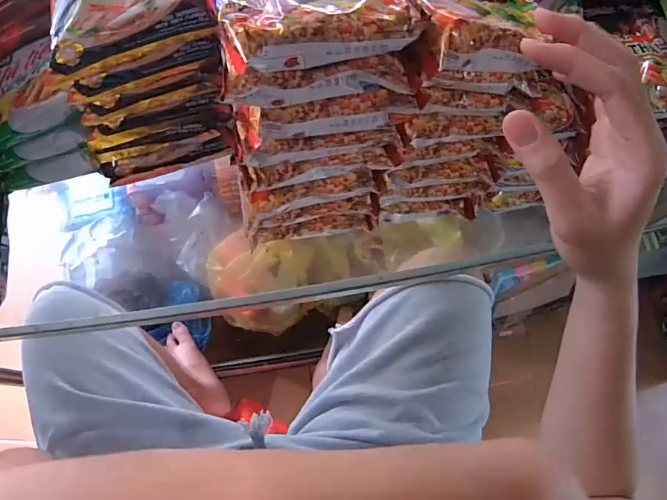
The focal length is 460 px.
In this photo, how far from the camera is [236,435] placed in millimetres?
465

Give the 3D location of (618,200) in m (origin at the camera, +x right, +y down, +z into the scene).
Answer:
(0.150, -0.025, 0.205)

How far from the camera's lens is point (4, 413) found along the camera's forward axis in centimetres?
94.6

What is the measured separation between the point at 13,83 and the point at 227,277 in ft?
1.80

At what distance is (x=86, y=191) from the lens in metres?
0.94

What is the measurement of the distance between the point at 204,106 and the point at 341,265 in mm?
575

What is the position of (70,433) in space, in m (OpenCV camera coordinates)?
(-0.284, 0.208, 0.419)

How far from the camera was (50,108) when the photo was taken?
370 millimetres

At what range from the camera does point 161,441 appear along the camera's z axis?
449 mm

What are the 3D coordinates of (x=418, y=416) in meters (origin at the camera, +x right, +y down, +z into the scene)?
(0.099, 0.181, 0.479)

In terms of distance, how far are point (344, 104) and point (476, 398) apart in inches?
14.81

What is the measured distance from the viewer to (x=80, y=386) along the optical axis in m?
0.43

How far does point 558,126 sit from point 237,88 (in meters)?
0.34

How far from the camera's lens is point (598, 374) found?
0.28 m

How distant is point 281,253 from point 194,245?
0.646 feet

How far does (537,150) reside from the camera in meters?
0.20

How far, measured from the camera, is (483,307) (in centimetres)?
56.4
